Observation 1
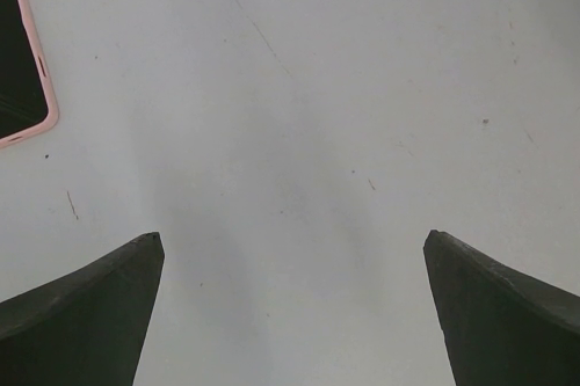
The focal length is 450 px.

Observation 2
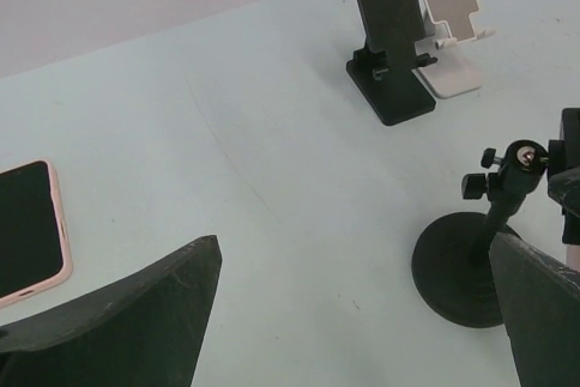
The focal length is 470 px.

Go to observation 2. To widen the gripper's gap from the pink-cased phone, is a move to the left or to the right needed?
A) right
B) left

A) right

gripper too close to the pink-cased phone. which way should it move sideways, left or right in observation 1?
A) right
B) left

A) right

